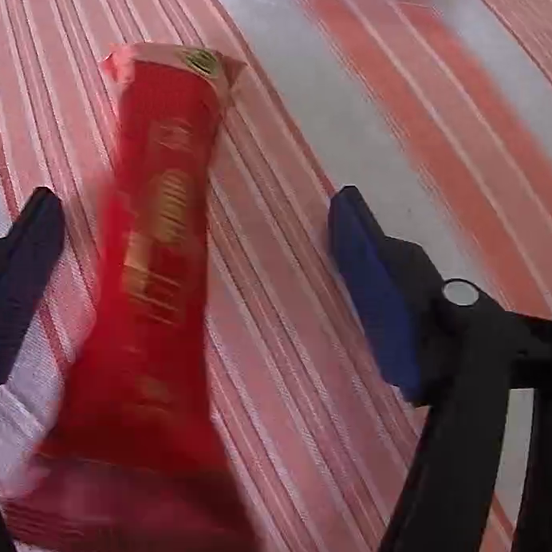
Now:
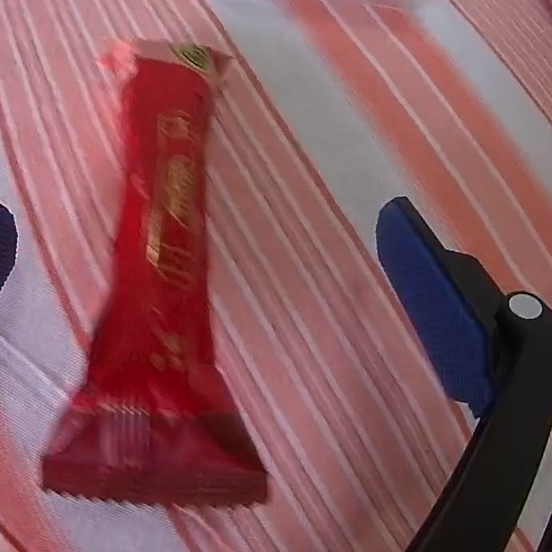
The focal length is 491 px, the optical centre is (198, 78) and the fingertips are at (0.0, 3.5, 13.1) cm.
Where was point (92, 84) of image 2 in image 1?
[93, 93]
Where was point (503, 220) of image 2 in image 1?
[536, 240]
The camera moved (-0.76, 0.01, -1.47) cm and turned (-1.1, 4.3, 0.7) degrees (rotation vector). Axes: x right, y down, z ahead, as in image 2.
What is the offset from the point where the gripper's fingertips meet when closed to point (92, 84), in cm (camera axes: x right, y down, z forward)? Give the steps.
Match in image 1: (93, 93)
Lens distortion: small
With the camera's turn undone = (93, 93) rotated by (1.1, -4.3, -0.7) degrees = (54, 85)
Parallax in x = 54 - 92 = -38 px
Pixels from centre = 54 - 198 = -144 px
Depth = (focal length * move right - pixels from centre * move ahead) / parallax = (491 * (-0.76) - (-144) * (-1.47)) / (-38) = (-373.16 - 211.68) / (-38) = -584.84 / (-38) = 15.4 cm
Right of the camera = (x - centre x) * depth / focal length = (92 - 198) * 15.4 / 491 = -3.3 cm
Down from the camera = (y - centre y) * depth / focal length = (84 - 78) * 15.4 / 491 = 0.2 cm
From the fingertips = (right, down, depth) - fingertips = (-3.3, 0.2, 15.4) - (0.0, 3.5, 13.1) = (-3.3, -3.3, 2.3) cm
Between the fingers? no
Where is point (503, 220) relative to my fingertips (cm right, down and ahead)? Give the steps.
Match in image 1: (536, 240)
Lens distortion: too large to triangulate
Depth: about 14.3 cm
Right of the camera: about 10.7 cm
Down from the camera: about 5.0 cm
From the fingertips = (right, down, depth) - fingertips = (10.7, 5.0, 14.3) - (0.0, 3.5, 13.1) = (10.7, 1.5, 1.2) cm
Between the fingers? no
